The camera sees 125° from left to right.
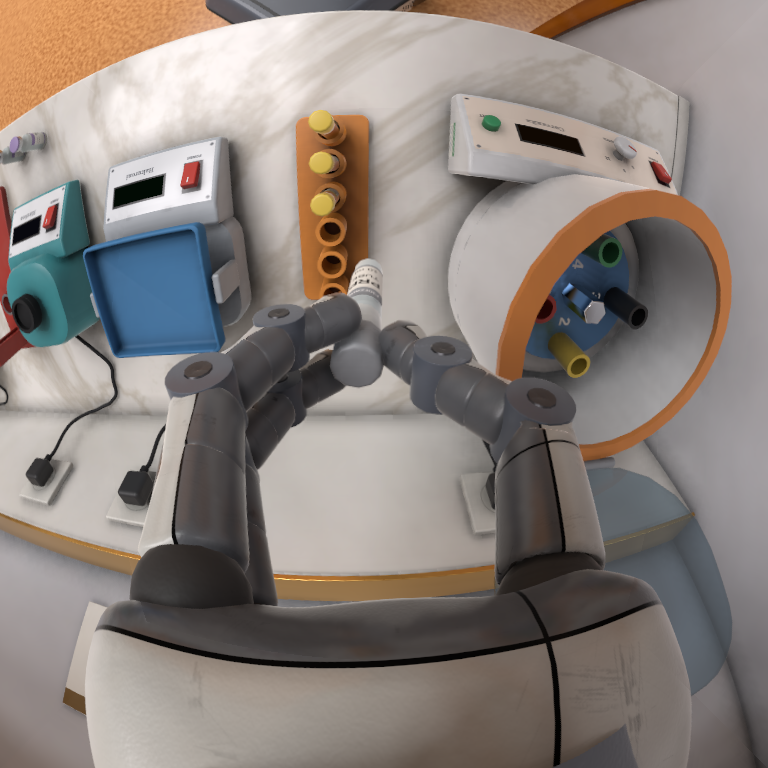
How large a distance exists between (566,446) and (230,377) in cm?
7.6

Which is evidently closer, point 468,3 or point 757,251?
point 757,251

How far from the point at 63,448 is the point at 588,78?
0.912 m

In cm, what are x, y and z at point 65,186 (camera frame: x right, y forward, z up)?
(-38.5, 25.0, 23.8)

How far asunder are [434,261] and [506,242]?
152mm

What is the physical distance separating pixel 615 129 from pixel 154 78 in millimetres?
541

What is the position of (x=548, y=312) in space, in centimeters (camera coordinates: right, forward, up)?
(15.3, 29.8, 6.7)

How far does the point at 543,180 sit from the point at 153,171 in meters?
0.386

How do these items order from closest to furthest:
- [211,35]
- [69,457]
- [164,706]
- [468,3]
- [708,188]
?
[164,706]
[211,35]
[708,188]
[69,457]
[468,3]

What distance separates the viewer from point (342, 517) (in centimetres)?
36.4

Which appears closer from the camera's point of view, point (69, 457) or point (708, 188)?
point (708, 188)

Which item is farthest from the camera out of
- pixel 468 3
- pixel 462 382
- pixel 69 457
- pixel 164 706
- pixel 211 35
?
pixel 468 3

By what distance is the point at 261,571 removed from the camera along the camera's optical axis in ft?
0.204

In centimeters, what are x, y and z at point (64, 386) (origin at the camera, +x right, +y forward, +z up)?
(-57.4, 44.6, -0.4)

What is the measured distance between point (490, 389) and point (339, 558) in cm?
30.0

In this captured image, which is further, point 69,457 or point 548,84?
point 69,457

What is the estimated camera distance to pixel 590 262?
0.314 metres

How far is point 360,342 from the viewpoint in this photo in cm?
11.3

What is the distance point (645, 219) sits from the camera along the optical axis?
0.813 feet

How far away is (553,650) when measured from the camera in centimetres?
2.5

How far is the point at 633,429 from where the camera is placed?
0.301 metres

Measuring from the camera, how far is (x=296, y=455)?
1.438 feet

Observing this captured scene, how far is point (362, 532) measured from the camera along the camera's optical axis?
13.75 inches
